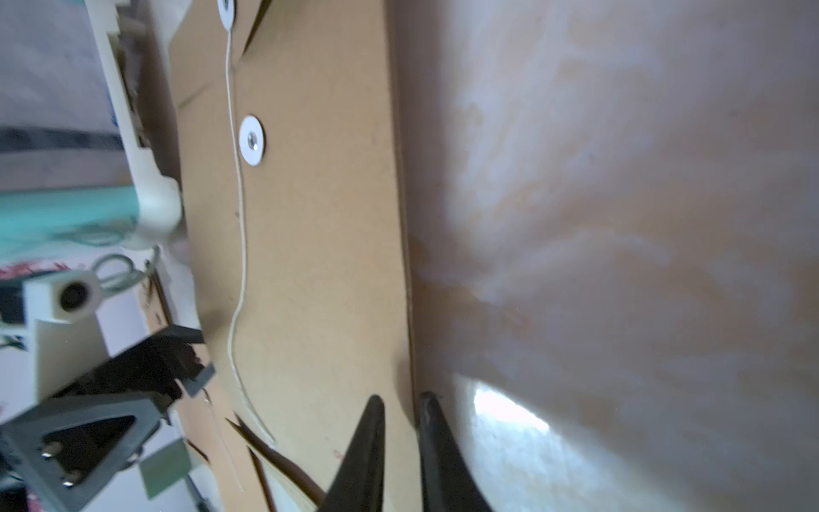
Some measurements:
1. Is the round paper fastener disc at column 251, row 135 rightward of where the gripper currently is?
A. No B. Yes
A. No
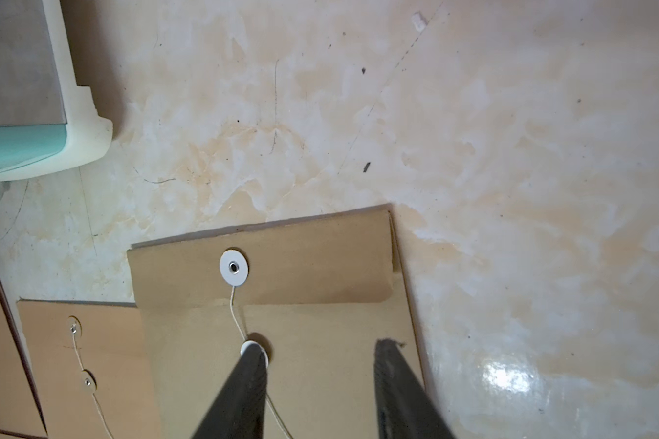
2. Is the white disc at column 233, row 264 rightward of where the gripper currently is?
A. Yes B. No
B. No
